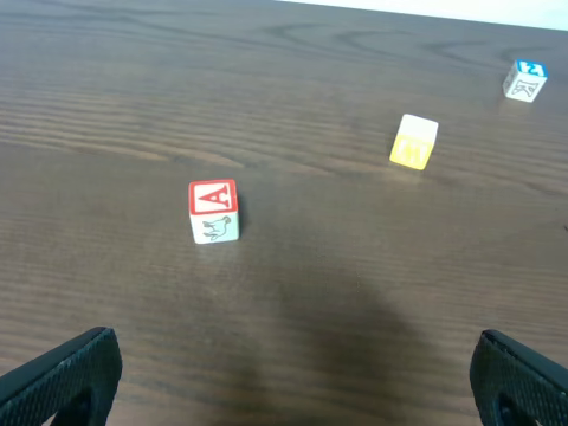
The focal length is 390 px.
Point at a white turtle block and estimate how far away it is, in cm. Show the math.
Position in the image: (524, 81)
Opposite edges: (510, 72), (540, 89)
Size in pixels = √((540 − 510)² + (89 − 72)²) = 34 px
Physical size ≈ 3.5 cm
Depth = focal length × physical size ÷ size in pixels = 390 × 3.5 ÷ 34 = 40.1 cm
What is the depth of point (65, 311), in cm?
22.2
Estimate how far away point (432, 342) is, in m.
0.227
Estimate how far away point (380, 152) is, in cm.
33.7
